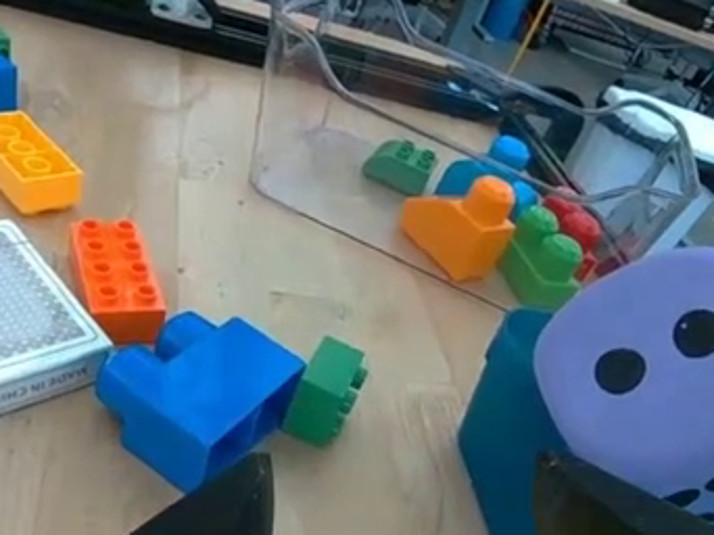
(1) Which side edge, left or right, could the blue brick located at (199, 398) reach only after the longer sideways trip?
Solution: right
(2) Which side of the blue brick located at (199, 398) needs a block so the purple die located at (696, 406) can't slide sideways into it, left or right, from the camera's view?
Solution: right
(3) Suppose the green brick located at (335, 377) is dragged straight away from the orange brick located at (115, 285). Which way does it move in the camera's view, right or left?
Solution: right
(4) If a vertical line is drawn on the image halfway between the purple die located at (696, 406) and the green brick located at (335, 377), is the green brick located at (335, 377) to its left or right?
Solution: left
